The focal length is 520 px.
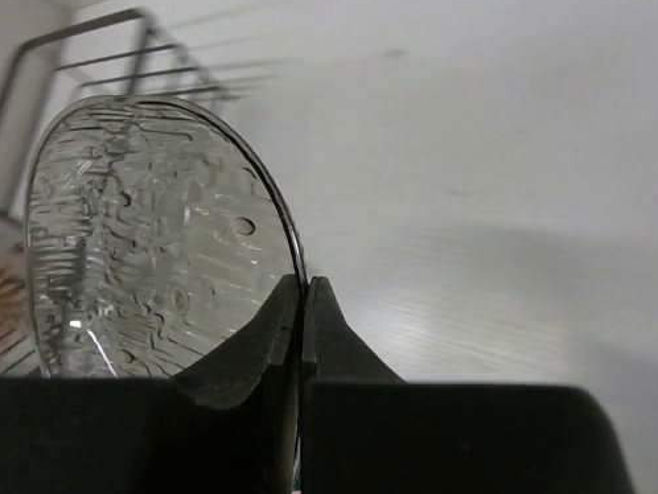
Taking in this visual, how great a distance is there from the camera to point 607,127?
270 millimetres

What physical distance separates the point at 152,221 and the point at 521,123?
0.220 m

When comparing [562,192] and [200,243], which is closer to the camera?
[200,243]

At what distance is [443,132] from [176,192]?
0.681 ft

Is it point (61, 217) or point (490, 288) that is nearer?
point (61, 217)

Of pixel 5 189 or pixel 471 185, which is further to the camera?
pixel 5 189

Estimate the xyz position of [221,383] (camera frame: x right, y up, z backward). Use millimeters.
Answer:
(-15, -19, -75)

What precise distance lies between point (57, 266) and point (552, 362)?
0.231m

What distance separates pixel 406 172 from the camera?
339mm

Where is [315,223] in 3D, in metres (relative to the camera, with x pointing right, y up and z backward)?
(-0.010, 0.017, -0.375)

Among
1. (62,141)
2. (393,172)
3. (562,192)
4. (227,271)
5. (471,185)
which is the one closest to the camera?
(227,271)

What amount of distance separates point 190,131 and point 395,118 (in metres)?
0.215

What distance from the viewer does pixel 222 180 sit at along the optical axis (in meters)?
0.161

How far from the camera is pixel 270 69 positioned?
446mm

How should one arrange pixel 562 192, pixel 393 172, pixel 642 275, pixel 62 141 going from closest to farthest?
pixel 62 141 < pixel 642 275 < pixel 562 192 < pixel 393 172

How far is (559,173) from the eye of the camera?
0.916 feet

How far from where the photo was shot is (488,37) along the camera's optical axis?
32.5cm

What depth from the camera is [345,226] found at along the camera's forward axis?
0.358m

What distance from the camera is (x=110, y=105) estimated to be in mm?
178

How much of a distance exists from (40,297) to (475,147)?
0.801 ft

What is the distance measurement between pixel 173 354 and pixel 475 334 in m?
0.171

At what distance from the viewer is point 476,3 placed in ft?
1.101

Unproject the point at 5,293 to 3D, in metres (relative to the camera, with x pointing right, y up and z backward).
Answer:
(-0.311, -0.045, -0.495)
